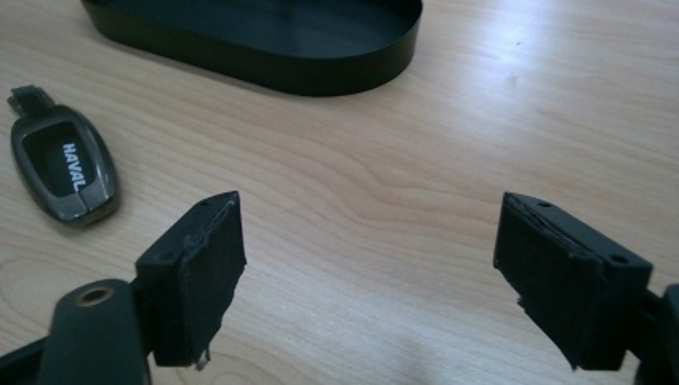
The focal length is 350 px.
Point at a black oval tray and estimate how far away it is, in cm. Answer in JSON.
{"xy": [305, 47], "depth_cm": 27.5}
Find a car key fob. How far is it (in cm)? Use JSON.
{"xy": [63, 156], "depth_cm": 18.3}
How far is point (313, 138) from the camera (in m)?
0.216
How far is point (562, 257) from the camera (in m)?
0.071
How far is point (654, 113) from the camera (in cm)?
23.7
